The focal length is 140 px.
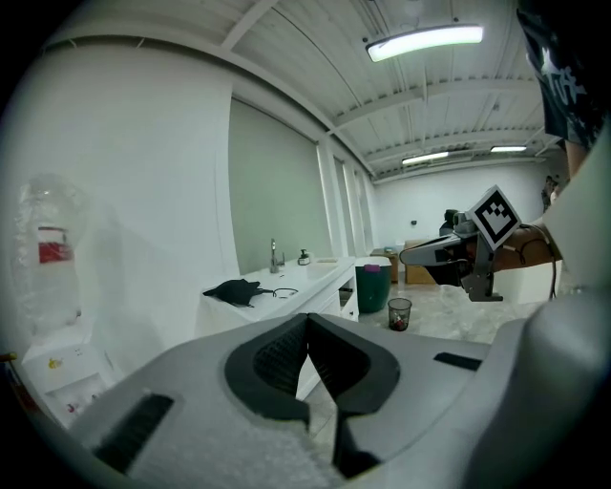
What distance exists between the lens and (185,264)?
2.091 ft

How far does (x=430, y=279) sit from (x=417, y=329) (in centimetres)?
137.4

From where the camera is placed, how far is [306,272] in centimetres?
119.6

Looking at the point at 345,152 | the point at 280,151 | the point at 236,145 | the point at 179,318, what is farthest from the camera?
the point at 345,152

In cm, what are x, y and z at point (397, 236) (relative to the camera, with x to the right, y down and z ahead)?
(307.8, -19.3, 433.3)

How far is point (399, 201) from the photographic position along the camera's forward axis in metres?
4.204

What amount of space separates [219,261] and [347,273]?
2.881 feet

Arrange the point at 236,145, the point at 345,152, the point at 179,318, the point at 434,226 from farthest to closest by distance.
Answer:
the point at 434,226, the point at 345,152, the point at 236,145, the point at 179,318

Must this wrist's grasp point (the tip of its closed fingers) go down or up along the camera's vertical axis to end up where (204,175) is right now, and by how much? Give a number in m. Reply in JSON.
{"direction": "up", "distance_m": 0.470}

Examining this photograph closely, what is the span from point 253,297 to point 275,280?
315 millimetres

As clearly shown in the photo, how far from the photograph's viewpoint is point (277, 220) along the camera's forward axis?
140.2 centimetres

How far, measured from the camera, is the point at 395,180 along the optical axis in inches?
164.83

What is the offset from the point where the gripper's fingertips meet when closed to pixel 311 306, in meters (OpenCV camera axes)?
(0.023, 0.259, 0.556)

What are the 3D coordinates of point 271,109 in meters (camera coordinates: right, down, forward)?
(-0.407, -1.601, 1.344)

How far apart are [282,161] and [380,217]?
4.154 metres

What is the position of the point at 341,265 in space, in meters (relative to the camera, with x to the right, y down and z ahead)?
(0.249, 0.166, 0.976)

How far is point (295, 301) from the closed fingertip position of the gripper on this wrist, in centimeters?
49.5

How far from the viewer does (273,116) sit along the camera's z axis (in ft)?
4.664

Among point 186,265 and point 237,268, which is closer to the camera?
point 186,265

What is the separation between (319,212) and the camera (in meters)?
2.056

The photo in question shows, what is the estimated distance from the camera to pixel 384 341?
61 mm

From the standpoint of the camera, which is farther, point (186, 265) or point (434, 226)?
point (434, 226)

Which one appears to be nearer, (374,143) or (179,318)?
(179,318)

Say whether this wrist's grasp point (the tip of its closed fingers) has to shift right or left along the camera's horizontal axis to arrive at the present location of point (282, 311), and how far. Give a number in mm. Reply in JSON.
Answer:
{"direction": "left", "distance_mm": 94}

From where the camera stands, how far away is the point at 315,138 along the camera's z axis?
2.107 meters

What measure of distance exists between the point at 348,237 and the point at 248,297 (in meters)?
2.465

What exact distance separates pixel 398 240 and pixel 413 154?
8.789ft
